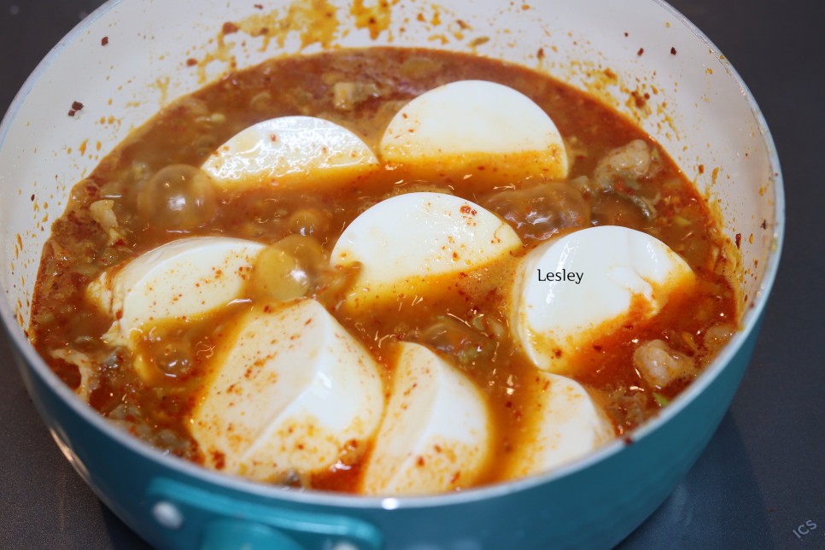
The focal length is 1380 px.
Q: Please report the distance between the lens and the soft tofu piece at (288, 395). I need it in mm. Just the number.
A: 377
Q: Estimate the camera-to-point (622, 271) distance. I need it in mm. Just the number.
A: 415
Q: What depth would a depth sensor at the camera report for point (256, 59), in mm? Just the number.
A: 512
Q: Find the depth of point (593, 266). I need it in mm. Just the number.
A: 413
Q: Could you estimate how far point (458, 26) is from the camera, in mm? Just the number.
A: 512
